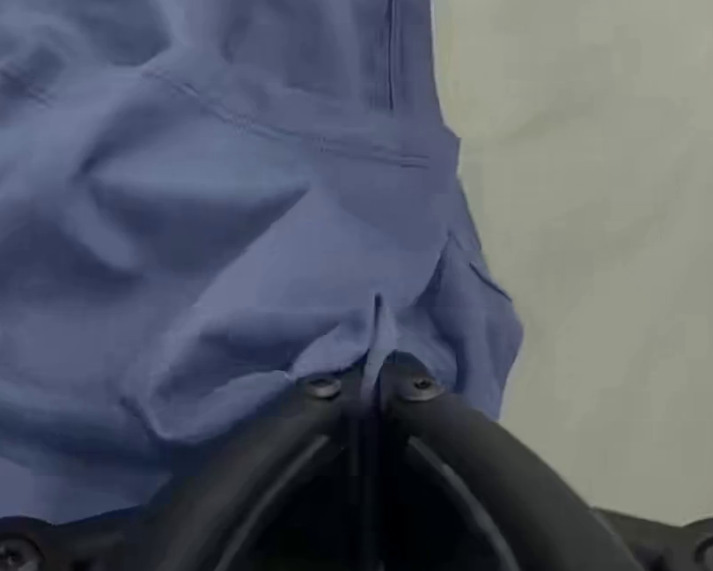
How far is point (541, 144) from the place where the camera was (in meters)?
0.18

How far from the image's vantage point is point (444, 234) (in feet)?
0.45

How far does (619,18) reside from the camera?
23.9 centimetres

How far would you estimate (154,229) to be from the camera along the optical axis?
12.3 cm

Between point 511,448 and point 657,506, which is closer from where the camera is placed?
point 511,448

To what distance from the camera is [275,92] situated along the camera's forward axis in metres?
0.15

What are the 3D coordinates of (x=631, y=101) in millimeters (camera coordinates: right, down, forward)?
(133, -80, 204)

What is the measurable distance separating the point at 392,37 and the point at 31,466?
188mm

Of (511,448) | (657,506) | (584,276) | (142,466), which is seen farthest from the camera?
(584,276)

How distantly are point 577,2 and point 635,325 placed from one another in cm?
20.0

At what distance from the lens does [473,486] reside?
76 mm

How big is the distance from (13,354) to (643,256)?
7.82 inches

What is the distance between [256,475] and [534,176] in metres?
0.14

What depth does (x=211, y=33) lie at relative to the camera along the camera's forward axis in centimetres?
16.1

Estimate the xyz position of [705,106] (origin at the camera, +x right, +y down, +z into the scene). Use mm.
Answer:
(191, -84, 216)

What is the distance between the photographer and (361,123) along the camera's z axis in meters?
0.16

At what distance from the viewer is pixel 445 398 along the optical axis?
95 millimetres

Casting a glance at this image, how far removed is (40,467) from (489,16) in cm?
25.2

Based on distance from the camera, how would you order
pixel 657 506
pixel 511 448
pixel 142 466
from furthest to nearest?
1. pixel 657 506
2. pixel 142 466
3. pixel 511 448

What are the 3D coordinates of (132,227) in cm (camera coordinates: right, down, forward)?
(-5.8, -1.2, 12.2)

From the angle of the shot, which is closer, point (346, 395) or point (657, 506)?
point (346, 395)

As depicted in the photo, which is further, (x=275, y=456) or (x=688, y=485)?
(x=688, y=485)

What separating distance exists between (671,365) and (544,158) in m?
0.09
